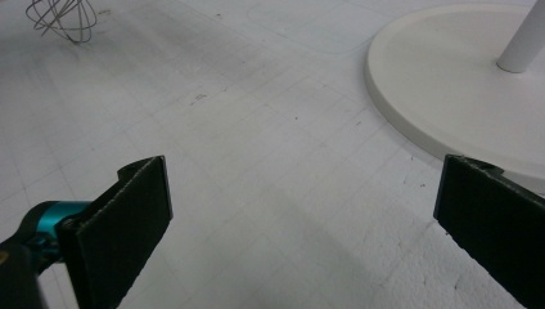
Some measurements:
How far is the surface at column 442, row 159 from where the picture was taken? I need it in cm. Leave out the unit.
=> 17
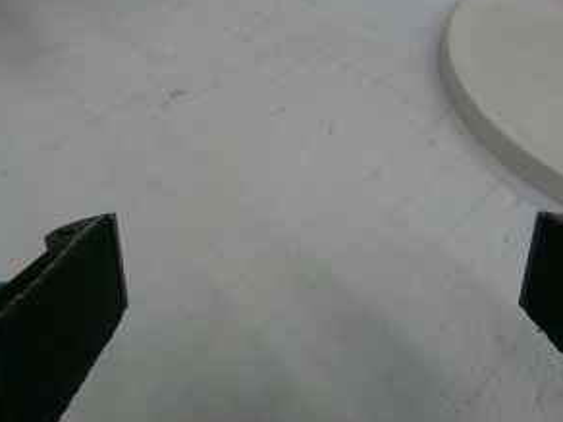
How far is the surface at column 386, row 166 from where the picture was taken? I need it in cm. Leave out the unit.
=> 18
